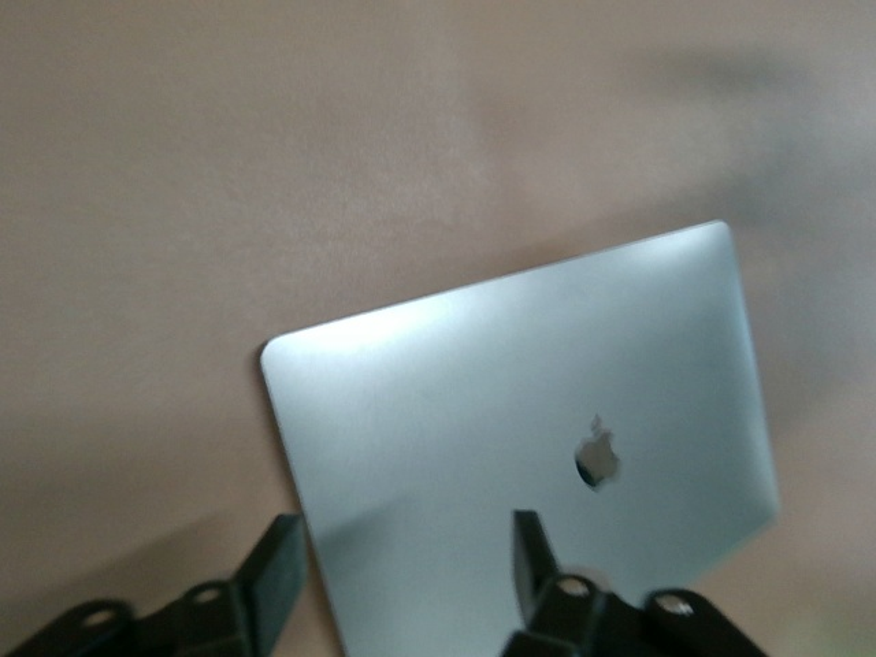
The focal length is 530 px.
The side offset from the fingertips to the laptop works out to 3 in to the right.
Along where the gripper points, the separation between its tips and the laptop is 5 in.
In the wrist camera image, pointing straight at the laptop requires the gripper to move up.
